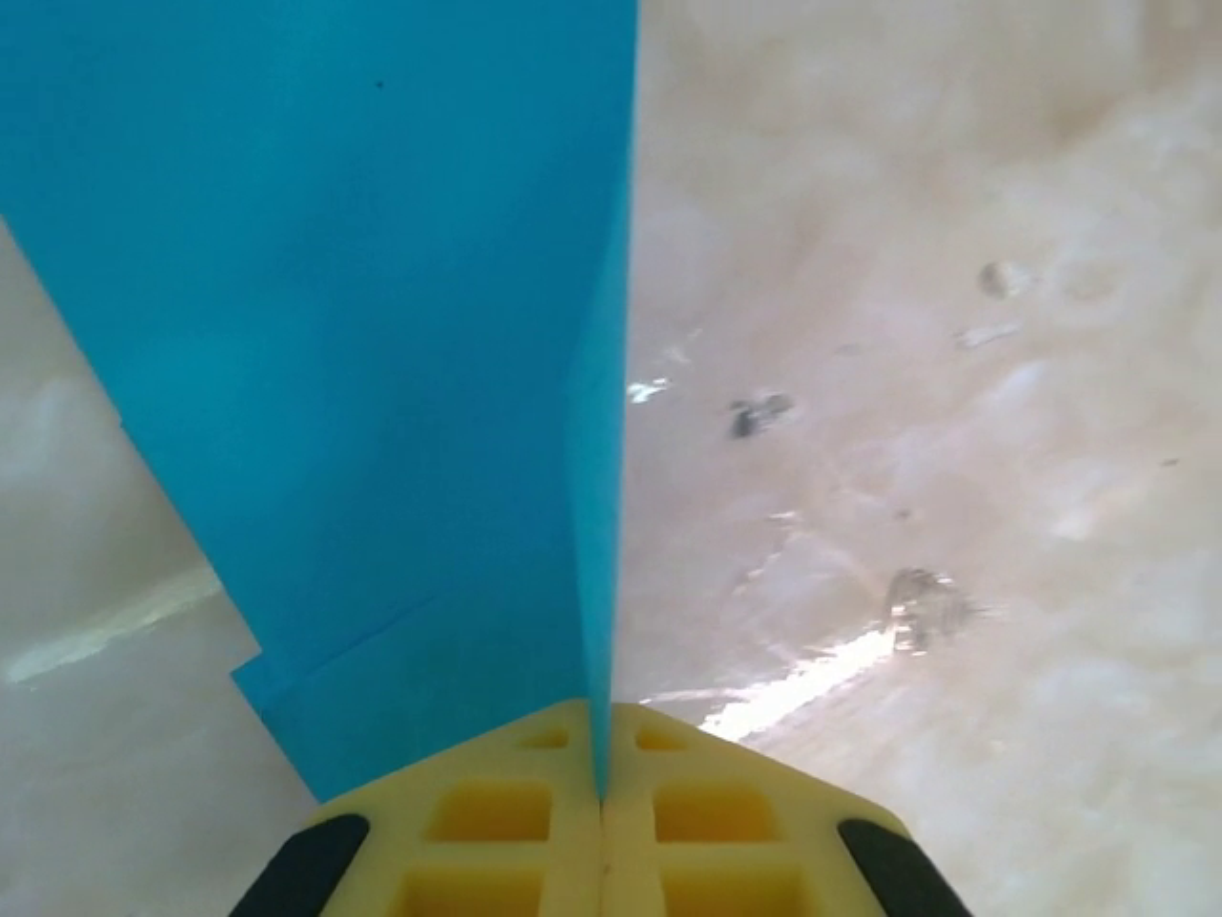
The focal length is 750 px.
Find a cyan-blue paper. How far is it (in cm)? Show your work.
Location: (319, 230)
Opposite edges: (111, 399), (621, 399)
Size in pixels = 621 - 111 = 510 px
True size ~ 7.2 cm
Distance = focal length * true size / size in pixels = 750 * 7.2 / 510 = 10.6 cm
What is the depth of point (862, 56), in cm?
12.3
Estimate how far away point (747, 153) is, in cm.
11.9
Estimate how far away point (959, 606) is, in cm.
12.6
